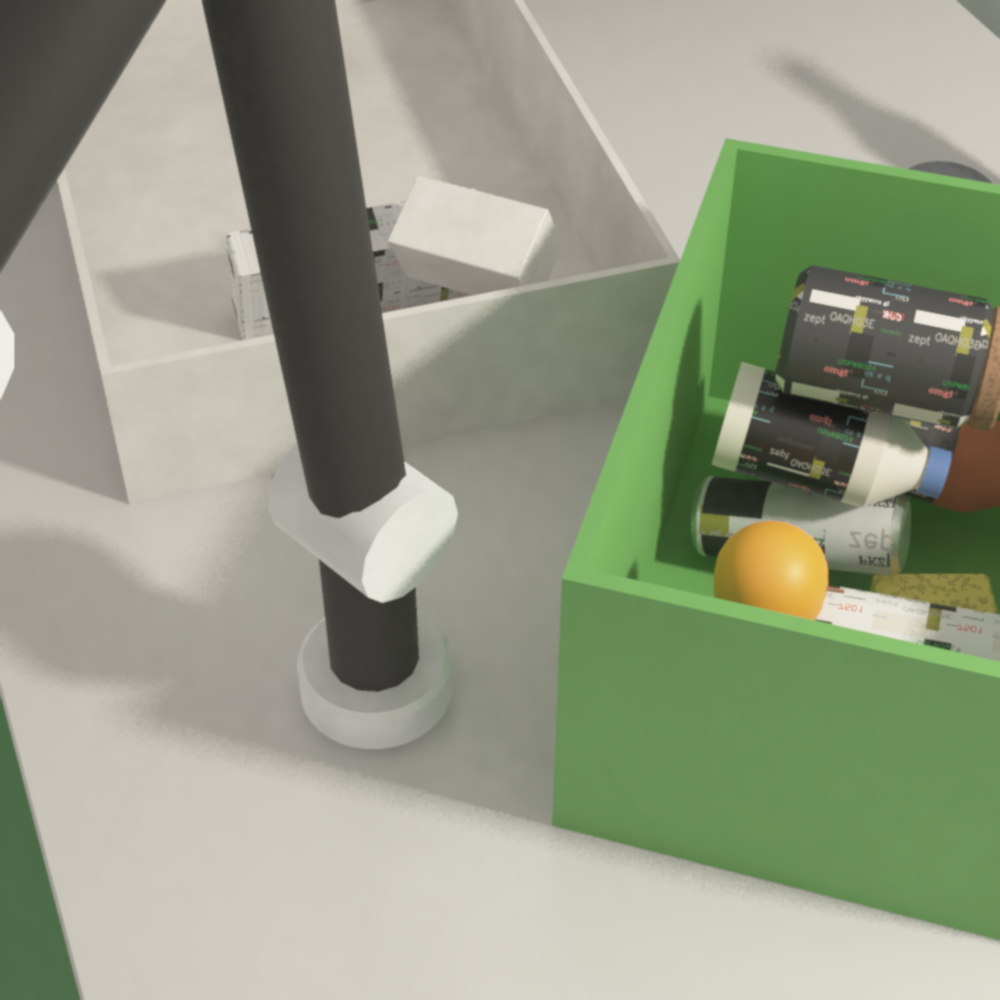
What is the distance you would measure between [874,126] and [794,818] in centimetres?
78.4

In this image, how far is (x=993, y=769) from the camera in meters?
0.89

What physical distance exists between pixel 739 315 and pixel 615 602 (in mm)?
411

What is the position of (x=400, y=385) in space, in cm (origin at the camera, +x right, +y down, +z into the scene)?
(-6.9, -7.9, 122.3)

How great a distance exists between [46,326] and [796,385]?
61.6 cm

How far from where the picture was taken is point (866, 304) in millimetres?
1017

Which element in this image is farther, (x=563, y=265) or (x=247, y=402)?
(x=563, y=265)

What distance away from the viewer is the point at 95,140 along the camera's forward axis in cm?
152.3

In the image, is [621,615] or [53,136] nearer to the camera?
[53,136]

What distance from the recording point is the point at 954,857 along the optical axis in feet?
3.11

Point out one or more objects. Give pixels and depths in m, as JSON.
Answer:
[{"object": "box", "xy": [473, 239], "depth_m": 1.224}, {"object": "can", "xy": [821, 517], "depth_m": 1.115}]

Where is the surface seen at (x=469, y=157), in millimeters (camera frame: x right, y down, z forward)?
(-26, -292, 1506)

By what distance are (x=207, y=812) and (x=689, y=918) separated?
0.29 metres

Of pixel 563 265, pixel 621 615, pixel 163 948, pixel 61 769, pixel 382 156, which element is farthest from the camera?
pixel 382 156

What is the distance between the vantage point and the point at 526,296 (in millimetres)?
1200

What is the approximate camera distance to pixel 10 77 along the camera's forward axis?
0.66m

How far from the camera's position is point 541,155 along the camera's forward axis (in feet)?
4.86

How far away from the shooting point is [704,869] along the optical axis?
1.02m
